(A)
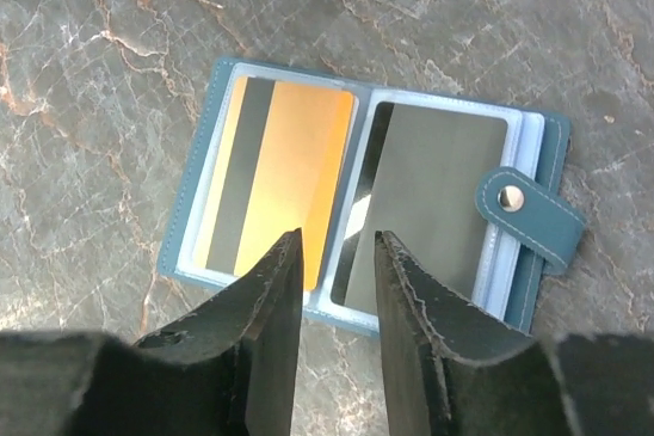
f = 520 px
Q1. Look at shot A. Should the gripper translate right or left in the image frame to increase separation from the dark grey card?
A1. left

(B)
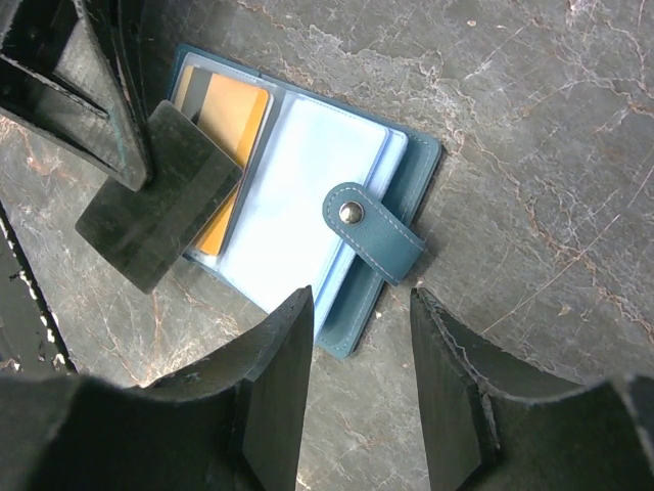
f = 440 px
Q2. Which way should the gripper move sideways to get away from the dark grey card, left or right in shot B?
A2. right

